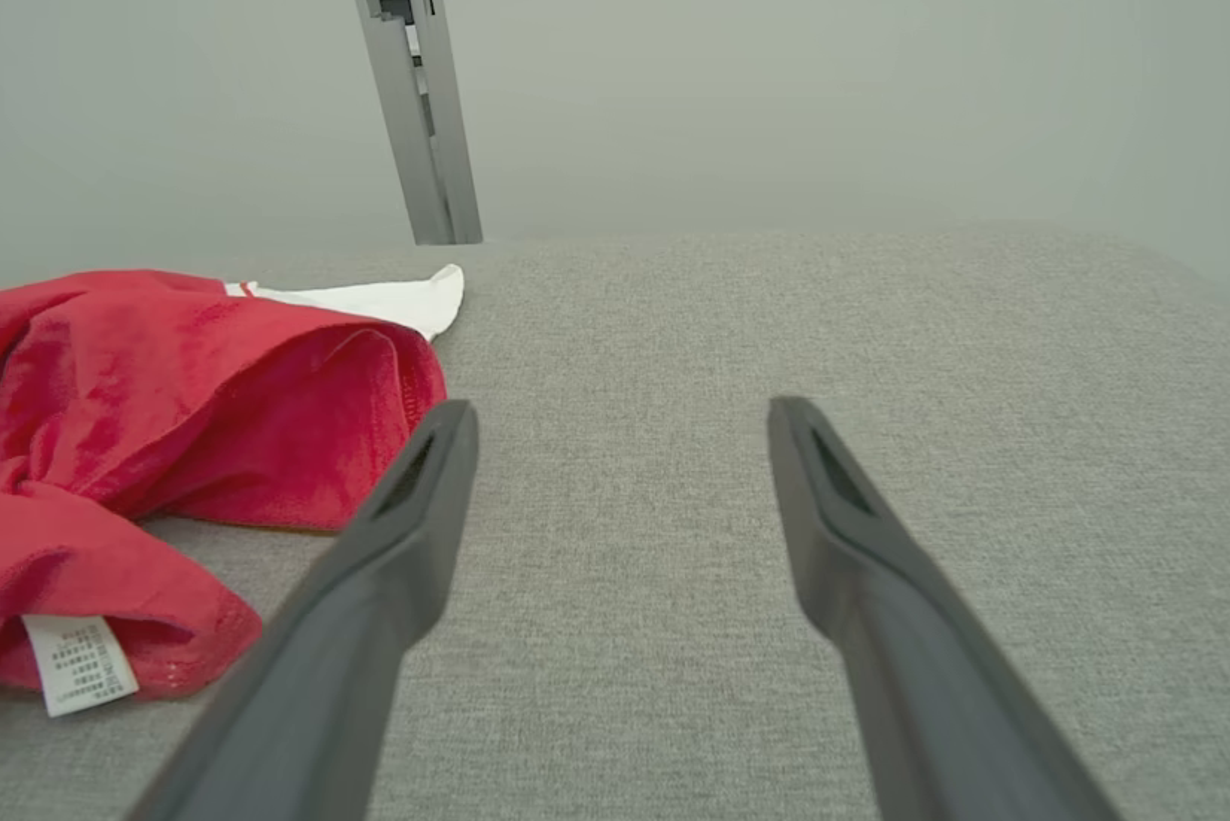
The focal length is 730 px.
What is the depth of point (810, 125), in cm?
70.7
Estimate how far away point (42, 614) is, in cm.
20.3
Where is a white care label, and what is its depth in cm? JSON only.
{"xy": [90, 678], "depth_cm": 20.3}
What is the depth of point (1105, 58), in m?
0.661
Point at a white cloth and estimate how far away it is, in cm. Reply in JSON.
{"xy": [420, 306], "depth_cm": 37.2}
